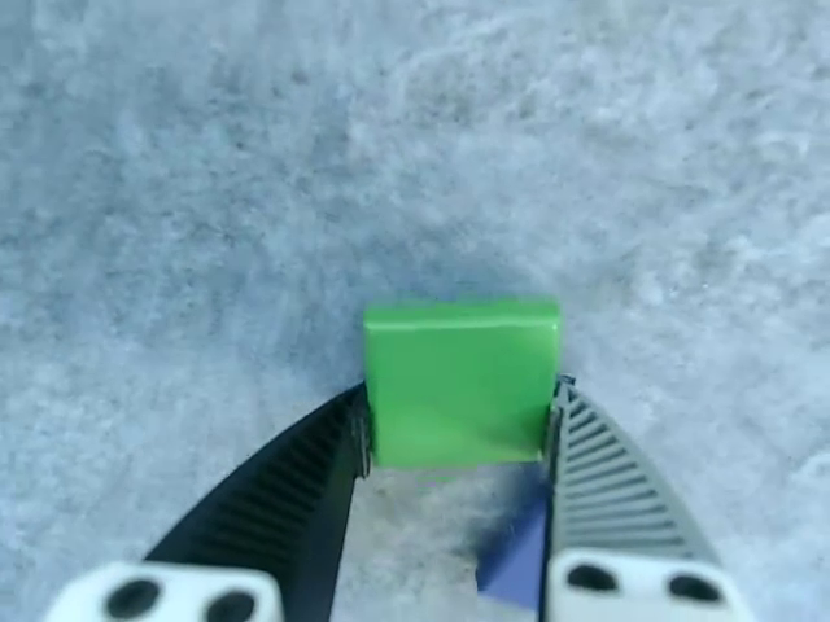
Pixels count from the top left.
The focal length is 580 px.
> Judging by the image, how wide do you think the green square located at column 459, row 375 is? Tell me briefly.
The green square located at column 459, row 375 measures 0.04m across.
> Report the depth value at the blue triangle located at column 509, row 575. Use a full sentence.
The distance between the lens and the blue triangle located at column 509, row 575 is 0.14m.
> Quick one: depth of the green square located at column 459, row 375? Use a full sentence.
The photo places the green square located at column 459, row 375 at a depth of 0.11m.
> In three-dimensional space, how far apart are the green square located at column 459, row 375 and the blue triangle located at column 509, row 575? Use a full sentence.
Between the green square located at column 459, row 375 and the blue triangle located at column 509, row 575, the distance is 0.06m.
